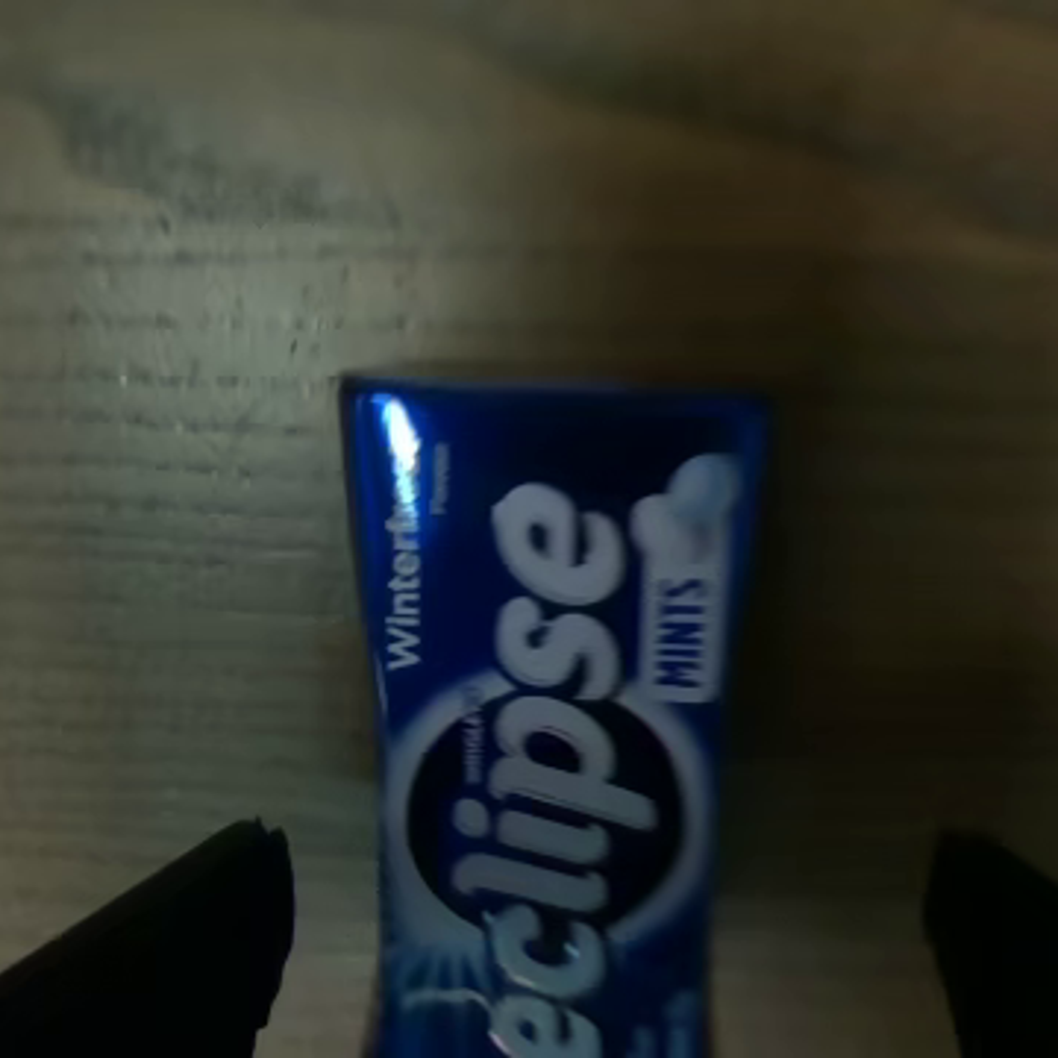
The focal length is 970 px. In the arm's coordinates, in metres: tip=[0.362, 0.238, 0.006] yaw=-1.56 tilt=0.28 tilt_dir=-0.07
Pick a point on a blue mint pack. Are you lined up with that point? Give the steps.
Blue mint pack: at (559, 733)
Where the gripper would land: (623, 833)
Gap right in the image ≈ -0.006 m
Gap up in the image ≈ 0.014 m
Image right, in the arm's axes = (cos(yaw), sin(yaw)) = (cos(-1.56), sin(-1.56)) = (0.011, -1.000)
Image up, in the arm's axes = (-sin(yaw), cos(yaw)) = (1.000, 0.011)
Move = gap right × image right + gap up × image up = -0.006 × (0.011, -1.000) + 0.014 × (1.000, 0.011) = (0.014, 0.006) m
New position = tip + move = (0.362, 0.238) + (0.014, 0.006) = (0.376, 0.244) m
Distance to move = √(0.014² + 0.006²) = 0.015 m
Lined up (within 0.02 m)? 0.015 < 0.02, so yes
